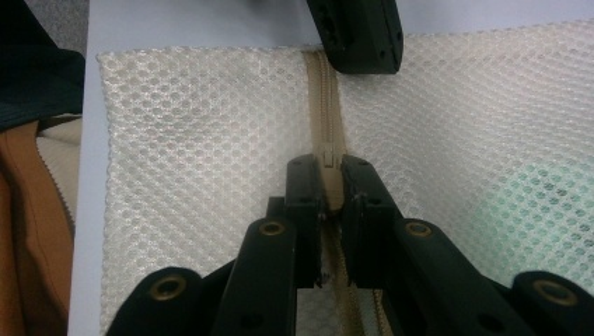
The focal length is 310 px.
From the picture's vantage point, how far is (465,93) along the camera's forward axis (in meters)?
0.13

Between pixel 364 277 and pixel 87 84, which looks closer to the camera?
pixel 364 277

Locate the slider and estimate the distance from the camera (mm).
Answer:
(325,156), 99 mm

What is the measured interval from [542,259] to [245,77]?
131 mm

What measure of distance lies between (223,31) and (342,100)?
6.1cm

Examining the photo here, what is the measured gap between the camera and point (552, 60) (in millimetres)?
133

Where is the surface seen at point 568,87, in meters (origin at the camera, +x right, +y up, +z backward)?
(0.117, 0.034, -0.130)

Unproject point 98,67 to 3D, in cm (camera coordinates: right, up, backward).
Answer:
(-8.0, 4.0, -12.2)

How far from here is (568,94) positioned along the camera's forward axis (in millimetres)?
129

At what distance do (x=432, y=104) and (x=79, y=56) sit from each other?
13.68 inches

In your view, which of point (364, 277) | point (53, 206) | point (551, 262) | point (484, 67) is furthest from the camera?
point (53, 206)

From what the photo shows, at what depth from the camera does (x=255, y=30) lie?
134 mm

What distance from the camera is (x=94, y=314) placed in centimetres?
10.0

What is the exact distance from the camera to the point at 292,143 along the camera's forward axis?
118 mm

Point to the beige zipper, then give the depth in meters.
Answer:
(322, 105), 0.122 meters

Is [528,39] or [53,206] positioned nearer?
[528,39]

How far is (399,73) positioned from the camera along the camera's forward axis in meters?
0.13

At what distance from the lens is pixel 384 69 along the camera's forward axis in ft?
0.37

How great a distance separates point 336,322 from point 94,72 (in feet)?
0.43
